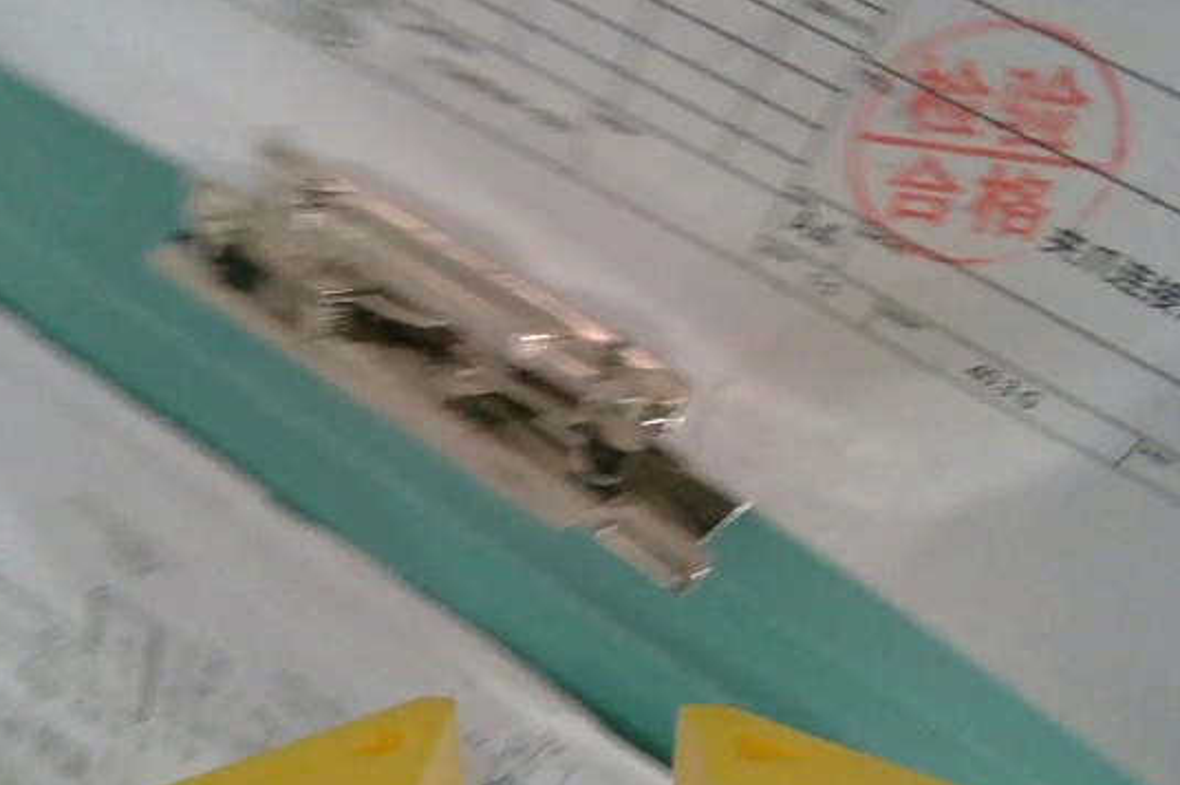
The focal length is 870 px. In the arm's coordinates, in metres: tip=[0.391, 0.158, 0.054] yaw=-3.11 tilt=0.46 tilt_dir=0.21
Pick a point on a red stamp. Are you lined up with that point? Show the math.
Red stamp: pixel (989, 135)
Spot straight below the gripper: (699, 528)
Error right in the image ≈ 0.027 m
Error up in the image ≈ 0.058 m
Image right, in the arm's axes = (cos(yaw), sin(yaw)) = (cos(-3.11), sin(-3.11)) = (-1.000, -0.032)
Image up, in the arm's axes = (-sin(yaw), cos(yaw)) = (0.032, -1.000)
Move = error right × image right + error up × image up = 0.027 × (-1.000, -0.032) + 0.058 × (0.032, -1.000) = (-0.025, -0.059) m
Goal = tip + move = (0.391, 0.158) + (-0.025, -0.059) = (0.366, 0.099) m
Length of the move = √((-0.025)² + (-0.059)²) = 0.064 m
Lined up (within 0.02 m)? 0.064 ≥ 0.02, so no
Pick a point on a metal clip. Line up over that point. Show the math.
Metal clip: pixel (455, 349)
Spot straight below the gripper: (699, 528)
Error right in the image ≈ -0.039 m
Error up in the image ≈ 0.021 m
Image right, in the arm's axes = (cos(yaw), sin(yaw)) = (cos(-3.11), sin(-3.11)) = (-1.000, -0.032)
Image up, in the arm's axes = (-sin(yaw), cos(yaw)) = (0.032, -1.000)
Move = error right × image right + error up × image up = -0.039 × (-1.000, -0.032) + 0.021 × (0.032, -1.000) = (0.040, -0.020) m
Goal = tip + move = (0.391, 0.158) + (0.040, -0.020) = (0.431, 0.138) m
Length of the move = √(0.040² + (-0.020)²) = 0.045 m
Lined up before moving (within 0.02 m)? 0.045 ≥ 0.02, so no
